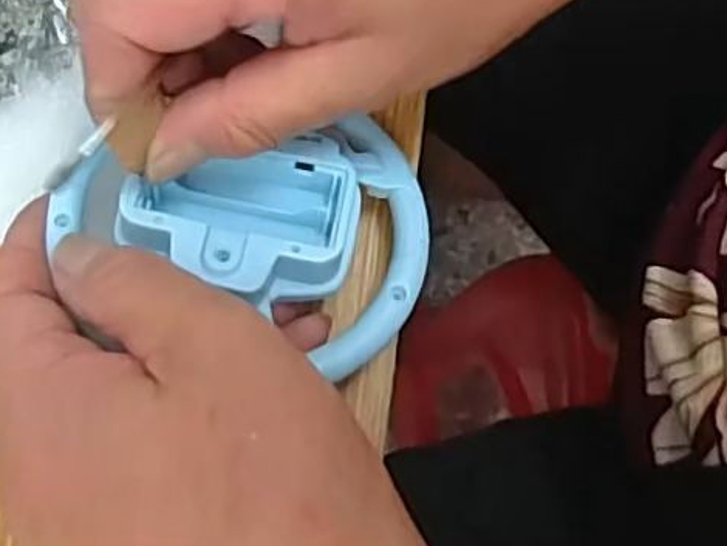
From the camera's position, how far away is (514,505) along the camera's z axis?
38.4cm

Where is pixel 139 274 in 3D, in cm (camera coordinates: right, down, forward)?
(-5.3, 0.0, 19.9)

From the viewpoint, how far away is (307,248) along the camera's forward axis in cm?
22.2

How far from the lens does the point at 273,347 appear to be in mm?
187

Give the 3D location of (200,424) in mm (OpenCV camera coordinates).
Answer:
(-33, 29, 171)

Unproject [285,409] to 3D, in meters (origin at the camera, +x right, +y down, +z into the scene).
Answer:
(-0.016, 0.026, 0.176)

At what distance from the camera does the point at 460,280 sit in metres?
1.069

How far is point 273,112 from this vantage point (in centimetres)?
20.8

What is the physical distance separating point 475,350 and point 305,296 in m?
0.480

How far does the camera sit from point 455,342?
2.437ft

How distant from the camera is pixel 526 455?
1.382 ft

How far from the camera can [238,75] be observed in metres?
0.207

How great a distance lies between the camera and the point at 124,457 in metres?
0.169
